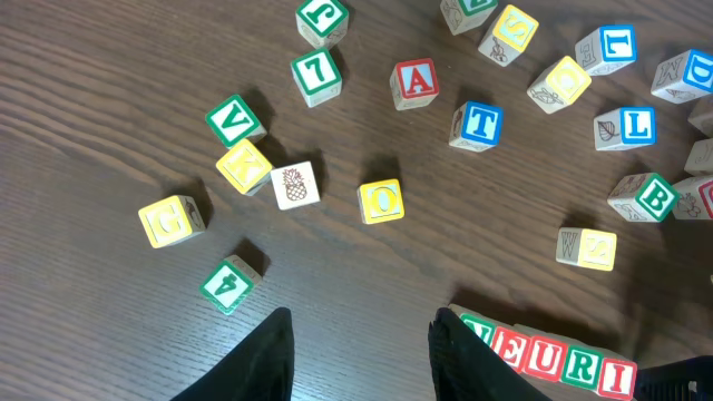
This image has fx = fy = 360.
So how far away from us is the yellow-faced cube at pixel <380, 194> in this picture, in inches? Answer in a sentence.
The estimated depth of the yellow-faced cube at pixel <380, 194> from the camera is 11 in.
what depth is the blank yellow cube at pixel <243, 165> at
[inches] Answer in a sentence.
Looking through the camera, the blank yellow cube at pixel <243, 165> is about 10 in away.
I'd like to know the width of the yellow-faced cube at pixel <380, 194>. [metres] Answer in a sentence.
The real-world width of the yellow-faced cube at pixel <380, 194> is close to 0.03 m.
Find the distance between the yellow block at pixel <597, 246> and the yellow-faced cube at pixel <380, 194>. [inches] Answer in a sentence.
Measured point to point, the yellow block at pixel <597, 246> and the yellow-faced cube at pixel <380, 194> are 7 in apart.
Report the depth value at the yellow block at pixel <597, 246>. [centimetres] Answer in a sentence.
The yellow block at pixel <597, 246> is at a depth of 28 cm.
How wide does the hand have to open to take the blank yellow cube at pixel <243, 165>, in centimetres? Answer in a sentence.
From the image, the width of the blank yellow cube at pixel <243, 165> is estimated at 3 cm.
